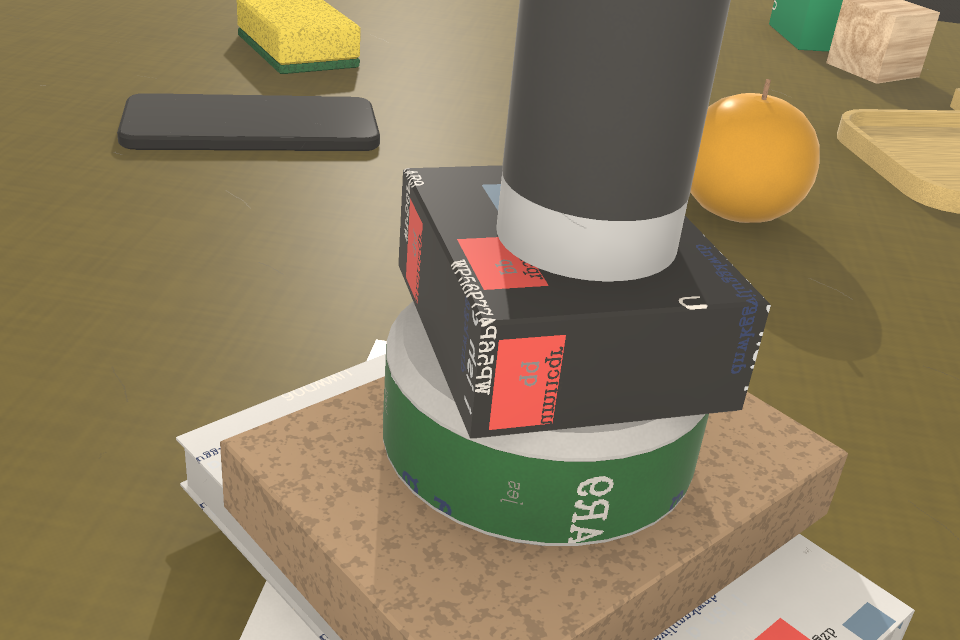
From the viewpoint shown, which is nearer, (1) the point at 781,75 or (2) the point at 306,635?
(2) the point at 306,635

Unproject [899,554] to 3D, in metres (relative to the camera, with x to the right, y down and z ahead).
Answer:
(0.138, 0.077, 0.335)

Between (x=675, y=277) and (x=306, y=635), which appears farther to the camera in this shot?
(x=306, y=635)

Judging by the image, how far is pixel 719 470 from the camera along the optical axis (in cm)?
27.9

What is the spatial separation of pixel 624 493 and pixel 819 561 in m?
0.08

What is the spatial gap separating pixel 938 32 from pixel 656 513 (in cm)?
83.1

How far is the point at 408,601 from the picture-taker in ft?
0.75

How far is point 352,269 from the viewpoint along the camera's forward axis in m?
0.47

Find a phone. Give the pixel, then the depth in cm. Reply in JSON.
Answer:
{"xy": [247, 123], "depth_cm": 58.1}

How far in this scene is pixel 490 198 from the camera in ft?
0.85

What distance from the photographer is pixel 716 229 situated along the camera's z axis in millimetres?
534

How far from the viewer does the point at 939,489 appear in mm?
366

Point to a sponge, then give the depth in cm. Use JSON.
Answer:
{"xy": [299, 34], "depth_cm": 67.1}

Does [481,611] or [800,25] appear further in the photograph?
[800,25]

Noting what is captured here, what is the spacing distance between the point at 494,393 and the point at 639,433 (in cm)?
3.8

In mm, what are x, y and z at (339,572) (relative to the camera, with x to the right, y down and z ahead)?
(-33, 59, 238)

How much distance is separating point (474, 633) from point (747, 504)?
0.09 meters

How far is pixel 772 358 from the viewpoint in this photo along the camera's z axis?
1.414ft

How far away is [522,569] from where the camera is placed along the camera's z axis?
24.1cm
